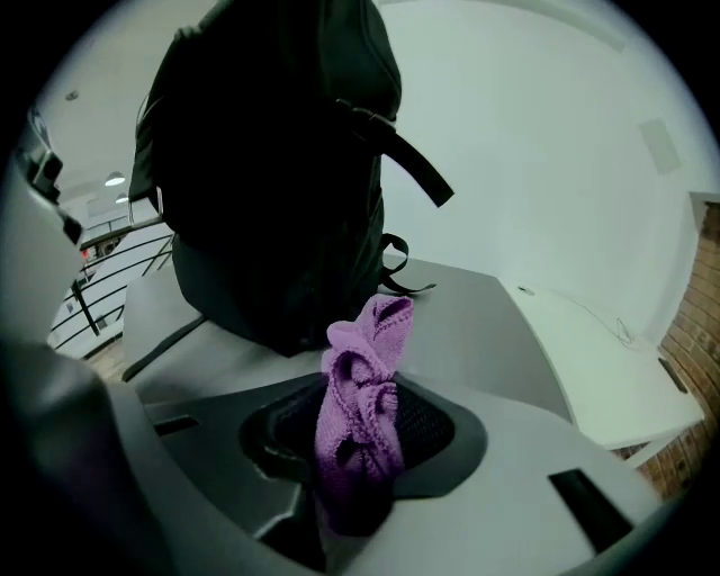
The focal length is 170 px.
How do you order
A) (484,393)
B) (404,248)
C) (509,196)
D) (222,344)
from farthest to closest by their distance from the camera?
1. (509,196)
2. (404,248)
3. (222,344)
4. (484,393)

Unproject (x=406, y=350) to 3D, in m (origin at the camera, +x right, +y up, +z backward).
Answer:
(0.061, -0.086, -0.230)

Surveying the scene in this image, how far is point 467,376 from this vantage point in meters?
0.185

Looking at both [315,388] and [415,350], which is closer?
[315,388]

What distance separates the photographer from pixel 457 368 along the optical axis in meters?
0.198

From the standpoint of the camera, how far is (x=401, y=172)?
56.1 cm

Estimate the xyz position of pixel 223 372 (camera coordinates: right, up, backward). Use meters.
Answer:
(-0.176, -0.104, -0.164)

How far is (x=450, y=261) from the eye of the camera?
1.976 ft

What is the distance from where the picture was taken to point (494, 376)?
0.591 feet

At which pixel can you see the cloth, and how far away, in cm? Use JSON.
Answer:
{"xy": [360, 383], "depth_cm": 8.5}

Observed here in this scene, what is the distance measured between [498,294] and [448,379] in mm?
382

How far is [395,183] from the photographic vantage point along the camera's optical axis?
587mm

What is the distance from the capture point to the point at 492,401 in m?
0.149

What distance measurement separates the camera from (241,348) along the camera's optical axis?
20.5cm

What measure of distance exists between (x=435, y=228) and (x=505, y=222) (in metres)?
0.252

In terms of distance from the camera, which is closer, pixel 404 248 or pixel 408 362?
pixel 408 362

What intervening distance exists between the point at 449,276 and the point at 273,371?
522 millimetres

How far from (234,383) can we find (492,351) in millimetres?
359
